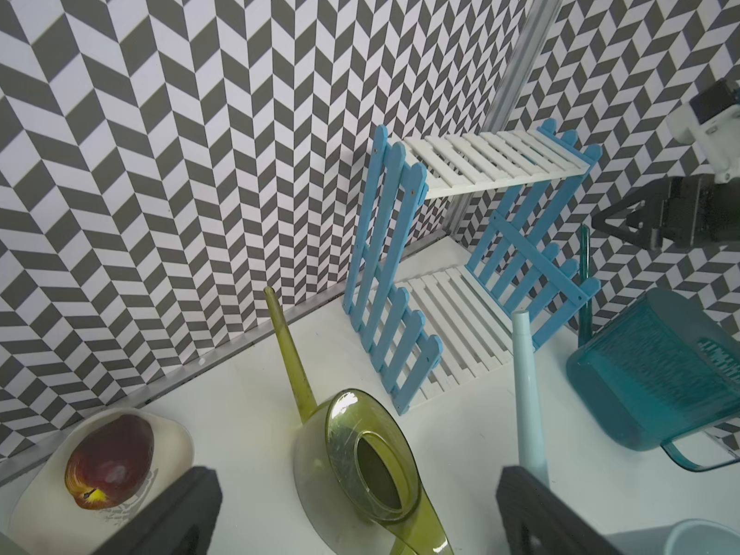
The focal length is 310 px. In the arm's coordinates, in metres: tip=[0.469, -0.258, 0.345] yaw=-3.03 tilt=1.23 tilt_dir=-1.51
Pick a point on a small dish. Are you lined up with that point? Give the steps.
Small dish: pixel (173, 441)
Spot straight below the gripper: below the picture
Error right in the picture ≈ -0.155 m
Error up in the picture ≈ 0.107 m
Picture right, in the arm's axes = (cos(yaw), sin(yaw)) = (cos(-3.03), sin(-3.03)) = (-0.994, -0.111)
Picture up, in the arm's axes = (-sin(yaw), cos(yaw)) = (0.111, -0.994)
Move = error right × picture right + error up × picture up = -0.155 × (-0.994, -0.111) + 0.107 × (0.111, -0.994) = (0.166, -0.089) m
Target = tip + move = (0.469, -0.258) + (0.166, -0.089) = (0.635, -0.347) m
Distance to move = √(0.166² + (-0.089)²) = 0.188 m
Lined up (within 0.02 m)? 0.188 ≥ 0.02, so no
